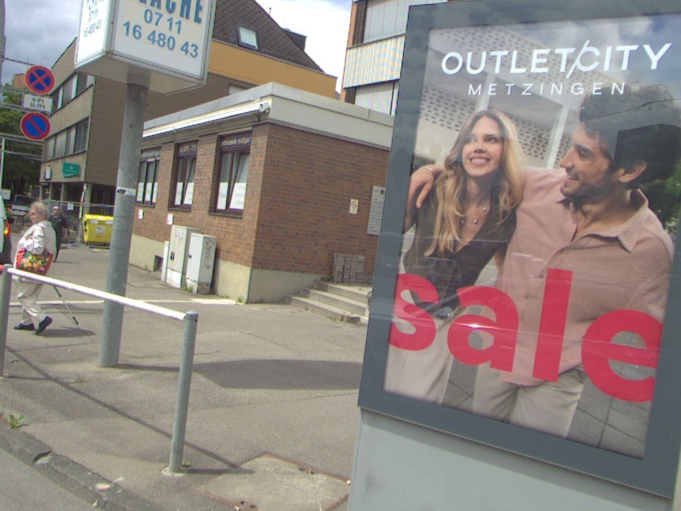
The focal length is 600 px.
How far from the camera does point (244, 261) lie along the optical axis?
12.2 metres

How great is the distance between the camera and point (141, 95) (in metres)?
5.77

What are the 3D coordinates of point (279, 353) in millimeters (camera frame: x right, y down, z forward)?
(-757, 1165, 7332)

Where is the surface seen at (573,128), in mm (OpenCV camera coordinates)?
(992, -522, 2570)

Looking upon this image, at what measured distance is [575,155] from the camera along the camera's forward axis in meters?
2.57

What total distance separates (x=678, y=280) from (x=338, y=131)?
10.7 metres

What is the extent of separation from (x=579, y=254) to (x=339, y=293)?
30.8 feet

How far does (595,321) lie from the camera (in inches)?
98.1

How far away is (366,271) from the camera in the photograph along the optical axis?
527 inches

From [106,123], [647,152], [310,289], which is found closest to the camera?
[647,152]

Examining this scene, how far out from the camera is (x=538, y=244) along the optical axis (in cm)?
263

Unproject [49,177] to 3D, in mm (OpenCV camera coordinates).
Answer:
(-18396, -4761, 37202)

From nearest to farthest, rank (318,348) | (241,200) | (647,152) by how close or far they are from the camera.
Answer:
(647,152)
(318,348)
(241,200)

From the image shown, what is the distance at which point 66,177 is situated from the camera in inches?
1263

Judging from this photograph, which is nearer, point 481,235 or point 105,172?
point 481,235

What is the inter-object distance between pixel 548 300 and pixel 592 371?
1.09 ft

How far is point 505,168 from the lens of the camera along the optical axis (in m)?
2.68

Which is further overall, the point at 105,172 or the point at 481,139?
the point at 105,172

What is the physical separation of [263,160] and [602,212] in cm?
983

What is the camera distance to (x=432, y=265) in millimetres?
2833

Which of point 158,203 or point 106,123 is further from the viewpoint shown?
point 106,123

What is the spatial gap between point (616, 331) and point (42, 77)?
905 cm

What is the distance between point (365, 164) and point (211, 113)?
4.18 metres
